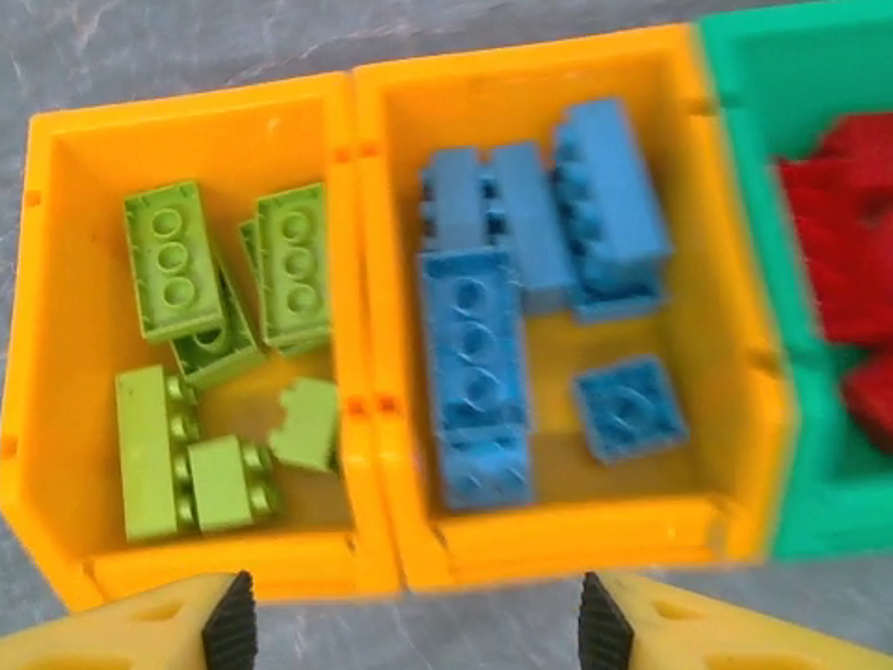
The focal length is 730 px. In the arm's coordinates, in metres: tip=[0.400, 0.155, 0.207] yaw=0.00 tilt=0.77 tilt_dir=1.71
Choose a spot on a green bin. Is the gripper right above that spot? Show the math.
Green bin: at (873, 516)
Spot straight below the gripper: (478, 579)
Offset right in the image: about 0.127 m
Offset up in the image: about 0.019 m
Image right, in the arm's axes = (cos(yaw), sin(yaw)) = (cos(0.00), sin(0.00)) = (1.000, 0.000)
Image up, in the arm's axes = (-sin(yaw), cos(yaw)) = (0.000, 1.000)
Move = offset right * image right + offset up * image up = 0.127 * (1.000, 0.000) + 0.019 * (0.000, 1.000) = (0.127, 0.019) m
Goal = tip + move = (0.400, 0.155) + (0.127, 0.019) = (0.527, 0.174) m
Distance to move = sqrt(0.127^2 + 0.019^2) = 0.128 m
Lined up (within 0.02 m)? 0.128 >= 0.02, so no
